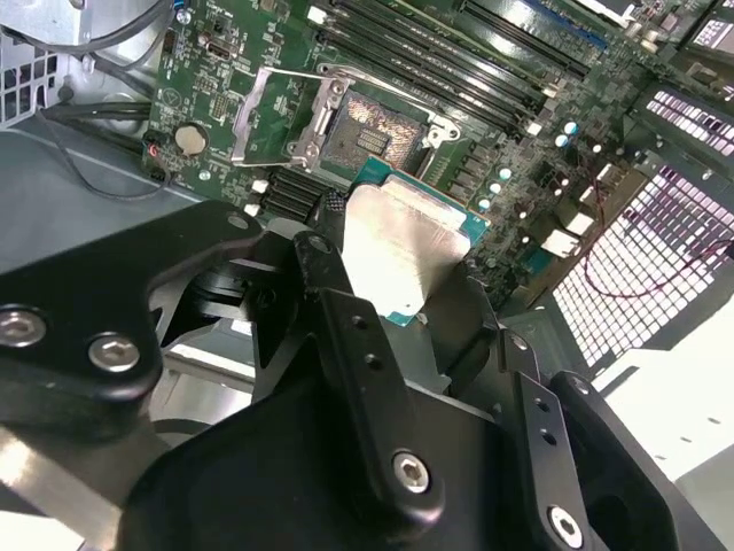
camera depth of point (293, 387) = 7.7 centimeters
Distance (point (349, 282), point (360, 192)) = 4.5 centimeters
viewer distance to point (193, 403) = 39.2 centimeters
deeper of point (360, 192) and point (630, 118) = point (630, 118)
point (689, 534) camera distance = 8.1 centimeters
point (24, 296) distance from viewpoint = 6.4 centimeters
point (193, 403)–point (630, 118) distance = 39.8 centimeters
